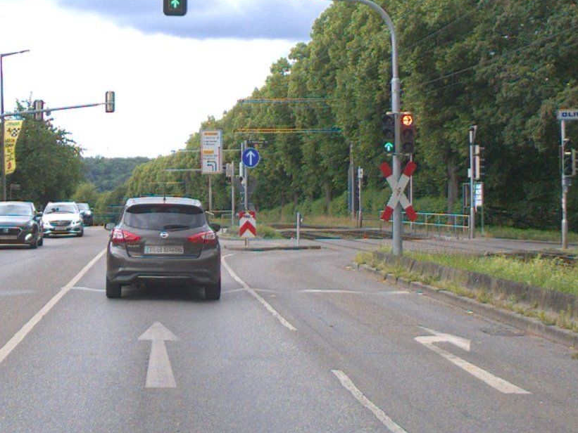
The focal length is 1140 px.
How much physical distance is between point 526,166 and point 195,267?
39652 millimetres

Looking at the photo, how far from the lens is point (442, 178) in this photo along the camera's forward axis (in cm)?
5898

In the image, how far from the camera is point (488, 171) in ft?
177

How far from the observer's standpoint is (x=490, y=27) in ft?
166

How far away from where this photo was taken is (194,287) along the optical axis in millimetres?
17300

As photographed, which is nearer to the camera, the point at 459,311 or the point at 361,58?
the point at 459,311

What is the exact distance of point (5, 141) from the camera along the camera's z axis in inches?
2940

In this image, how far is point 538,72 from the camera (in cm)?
4793

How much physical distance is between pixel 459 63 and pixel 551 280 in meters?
36.2

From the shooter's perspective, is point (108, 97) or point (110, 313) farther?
point (108, 97)

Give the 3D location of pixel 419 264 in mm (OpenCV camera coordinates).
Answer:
(2479, 874, 22003)

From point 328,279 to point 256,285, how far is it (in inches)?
96.7

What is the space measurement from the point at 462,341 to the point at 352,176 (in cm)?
6355

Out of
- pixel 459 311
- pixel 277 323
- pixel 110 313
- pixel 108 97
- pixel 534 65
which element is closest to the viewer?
pixel 277 323

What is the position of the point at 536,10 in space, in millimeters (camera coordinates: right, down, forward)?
(10380, -8294, 48794)

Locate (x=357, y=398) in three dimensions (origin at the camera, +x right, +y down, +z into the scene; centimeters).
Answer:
(51, 131, 869)

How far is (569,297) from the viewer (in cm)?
1422

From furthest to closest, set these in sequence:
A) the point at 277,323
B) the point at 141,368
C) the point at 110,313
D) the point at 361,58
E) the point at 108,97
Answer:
the point at 361,58 > the point at 108,97 > the point at 110,313 > the point at 277,323 > the point at 141,368

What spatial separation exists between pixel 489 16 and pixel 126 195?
36.0 meters

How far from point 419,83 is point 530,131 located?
7477 mm

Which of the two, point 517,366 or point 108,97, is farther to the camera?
point 108,97

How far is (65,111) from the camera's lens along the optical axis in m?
52.0

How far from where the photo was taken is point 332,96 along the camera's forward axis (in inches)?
2769
